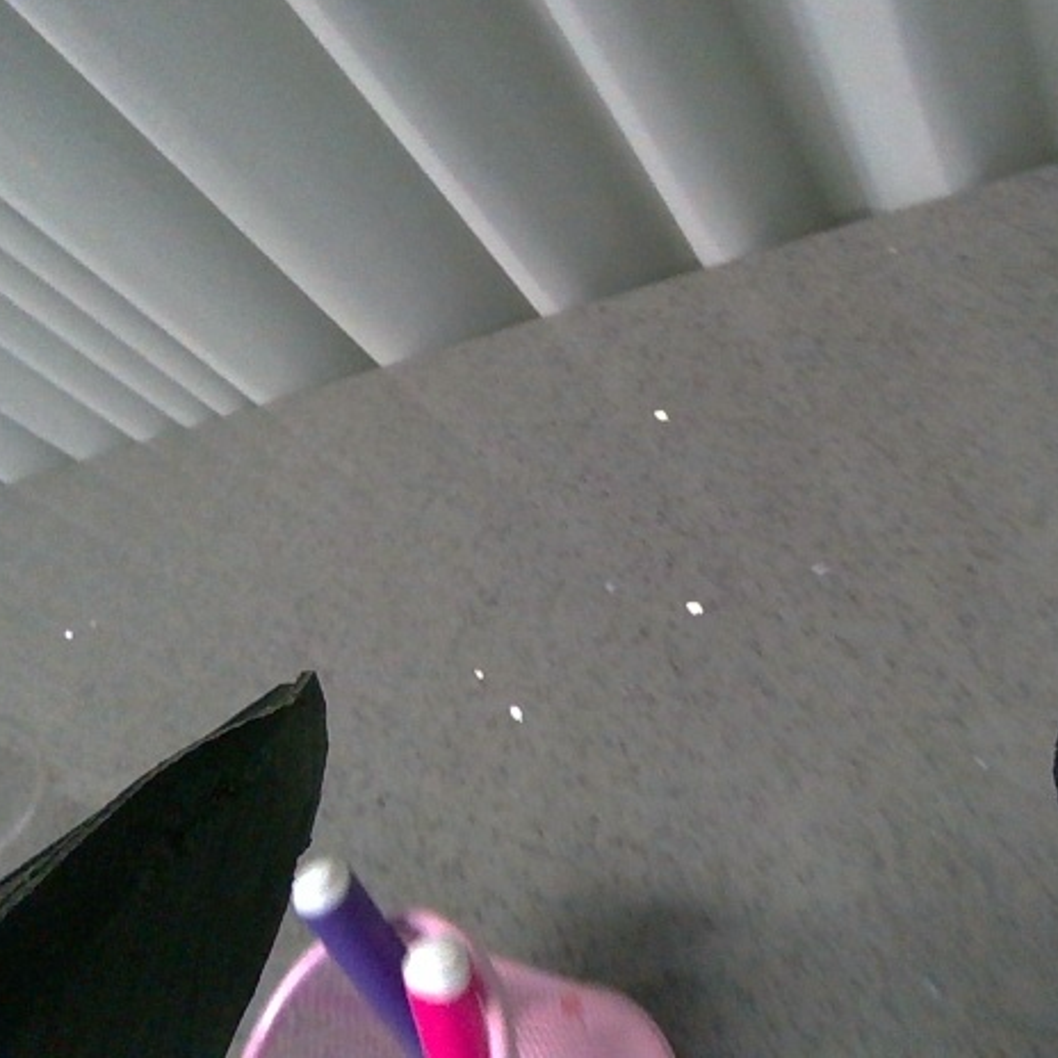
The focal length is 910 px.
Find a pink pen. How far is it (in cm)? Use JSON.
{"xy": [441, 979], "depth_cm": 19.7}
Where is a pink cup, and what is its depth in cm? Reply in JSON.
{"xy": [541, 1013], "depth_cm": 23.5}
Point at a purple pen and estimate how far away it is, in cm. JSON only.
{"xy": [334, 904], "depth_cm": 21.7}
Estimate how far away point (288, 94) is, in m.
0.483
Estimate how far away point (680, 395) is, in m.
0.443
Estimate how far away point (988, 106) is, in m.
0.400
